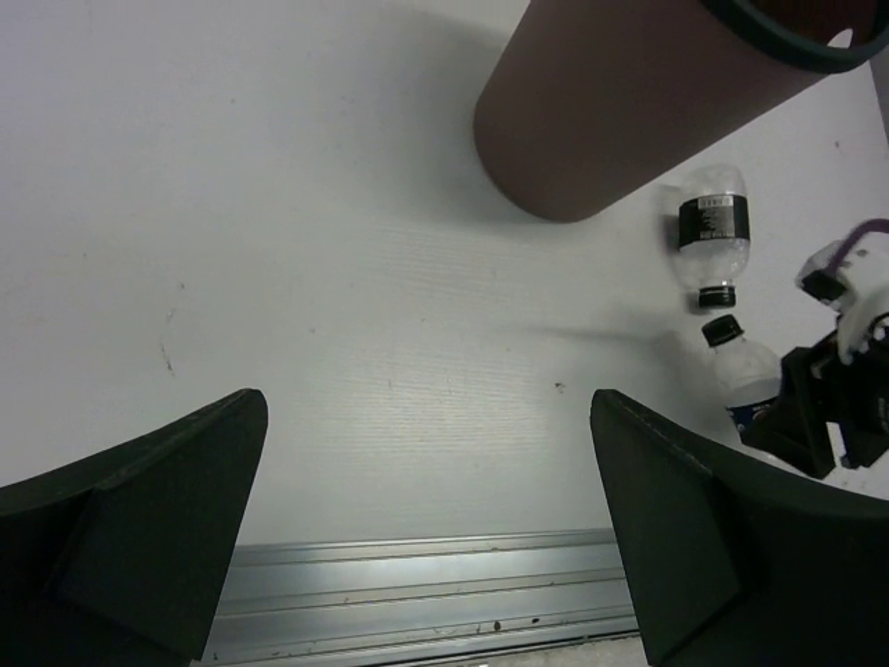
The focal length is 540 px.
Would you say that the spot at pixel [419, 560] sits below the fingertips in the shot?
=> Yes.
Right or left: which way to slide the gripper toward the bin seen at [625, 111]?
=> Right.
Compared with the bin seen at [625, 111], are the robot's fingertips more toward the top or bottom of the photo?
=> Bottom.
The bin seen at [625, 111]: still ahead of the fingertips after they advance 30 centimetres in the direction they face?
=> No.
